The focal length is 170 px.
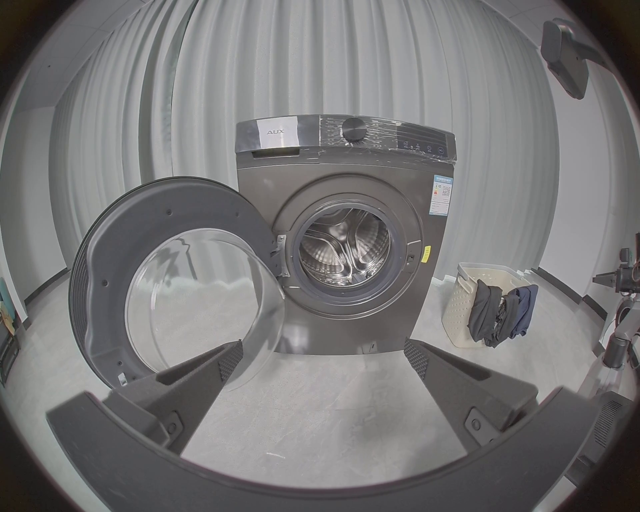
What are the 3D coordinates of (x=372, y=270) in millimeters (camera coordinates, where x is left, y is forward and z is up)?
(-195, 618, -56)

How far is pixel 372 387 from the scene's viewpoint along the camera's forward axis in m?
0.539

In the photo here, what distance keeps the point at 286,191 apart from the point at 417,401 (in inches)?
32.55

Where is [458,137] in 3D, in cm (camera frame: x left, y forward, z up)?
(-89.8, 78.4, 76.3)

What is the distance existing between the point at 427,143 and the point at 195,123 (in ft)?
3.886

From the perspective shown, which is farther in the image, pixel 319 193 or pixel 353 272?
pixel 353 272

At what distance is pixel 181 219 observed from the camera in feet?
0.699

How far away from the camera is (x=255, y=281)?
358 millimetres

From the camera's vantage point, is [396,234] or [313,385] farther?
[313,385]

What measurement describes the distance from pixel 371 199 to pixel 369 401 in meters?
0.673

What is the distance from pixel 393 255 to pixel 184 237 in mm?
505

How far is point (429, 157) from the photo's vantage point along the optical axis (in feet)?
1.175

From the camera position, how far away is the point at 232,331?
34.0 cm

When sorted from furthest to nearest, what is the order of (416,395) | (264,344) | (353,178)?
1. (416,395)
2. (353,178)
3. (264,344)

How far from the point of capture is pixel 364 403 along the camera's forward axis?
1.586ft

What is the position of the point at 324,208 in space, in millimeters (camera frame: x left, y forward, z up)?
(-13, 436, 121)

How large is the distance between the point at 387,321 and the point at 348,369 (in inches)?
10.24

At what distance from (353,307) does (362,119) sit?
54.7cm

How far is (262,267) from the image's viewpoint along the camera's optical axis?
32.9 centimetres

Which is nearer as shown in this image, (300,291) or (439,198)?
(439,198)

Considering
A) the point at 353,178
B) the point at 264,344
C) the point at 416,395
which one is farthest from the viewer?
the point at 416,395

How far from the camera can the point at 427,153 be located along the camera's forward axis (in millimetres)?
356

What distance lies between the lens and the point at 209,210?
0.255 m
